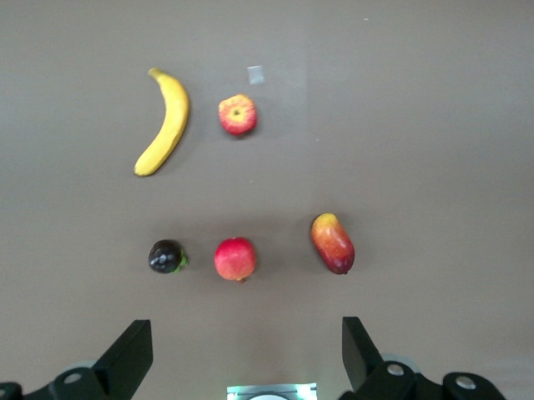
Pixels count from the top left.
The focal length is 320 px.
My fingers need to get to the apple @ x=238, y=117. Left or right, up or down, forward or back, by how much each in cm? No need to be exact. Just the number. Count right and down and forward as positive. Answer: (-4, -17, +39)
